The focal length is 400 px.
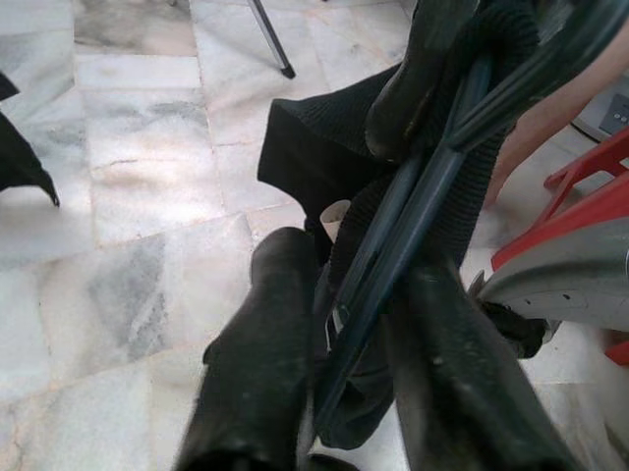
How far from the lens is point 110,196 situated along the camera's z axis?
857 millimetres

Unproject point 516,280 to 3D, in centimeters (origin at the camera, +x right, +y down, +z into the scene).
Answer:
(20.7, 4.2, 40.7)

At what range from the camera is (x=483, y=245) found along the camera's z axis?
35.66 inches

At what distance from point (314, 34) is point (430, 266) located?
120.3 cm

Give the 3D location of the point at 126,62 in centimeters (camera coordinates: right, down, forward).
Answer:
(-50.2, -46.7, 101.7)

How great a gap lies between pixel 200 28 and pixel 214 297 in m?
0.783

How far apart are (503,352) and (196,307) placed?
30.11 inches

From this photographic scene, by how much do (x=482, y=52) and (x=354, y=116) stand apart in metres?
0.053

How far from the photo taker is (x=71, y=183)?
0.862 m

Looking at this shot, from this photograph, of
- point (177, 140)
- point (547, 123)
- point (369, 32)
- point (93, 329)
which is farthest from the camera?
point (369, 32)

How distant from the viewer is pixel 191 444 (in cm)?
6.3

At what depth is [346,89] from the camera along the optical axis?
127mm

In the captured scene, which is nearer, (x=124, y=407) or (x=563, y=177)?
(x=124, y=407)

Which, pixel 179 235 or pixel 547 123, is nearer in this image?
pixel 547 123

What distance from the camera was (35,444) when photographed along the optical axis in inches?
25.82

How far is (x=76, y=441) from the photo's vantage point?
662mm

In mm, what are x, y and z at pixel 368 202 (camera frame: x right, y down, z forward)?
(13, -9, 97)

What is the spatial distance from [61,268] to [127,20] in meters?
0.736

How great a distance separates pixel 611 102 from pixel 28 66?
1.535 metres

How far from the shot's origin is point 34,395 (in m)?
0.685

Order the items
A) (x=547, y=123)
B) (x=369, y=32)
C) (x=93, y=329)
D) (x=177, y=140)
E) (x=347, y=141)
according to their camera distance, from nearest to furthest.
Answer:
(x=347, y=141) < (x=547, y=123) < (x=93, y=329) < (x=177, y=140) < (x=369, y=32)

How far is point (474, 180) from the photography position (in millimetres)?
88

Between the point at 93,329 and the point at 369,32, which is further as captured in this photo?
the point at 369,32
